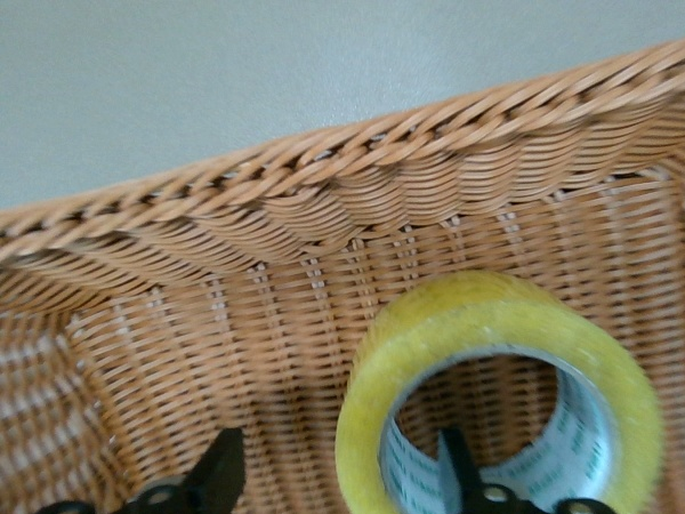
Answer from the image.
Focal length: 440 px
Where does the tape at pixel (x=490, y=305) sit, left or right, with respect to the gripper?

Right, that's it.

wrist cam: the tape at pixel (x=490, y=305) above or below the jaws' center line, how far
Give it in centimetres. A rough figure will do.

Nudge it 6 cm up.

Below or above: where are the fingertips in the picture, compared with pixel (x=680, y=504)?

The fingertips appear above pixel (x=680, y=504) in the picture.

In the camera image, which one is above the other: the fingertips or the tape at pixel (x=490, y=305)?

In the camera image, the tape at pixel (x=490, y=305) is above the fingertips.

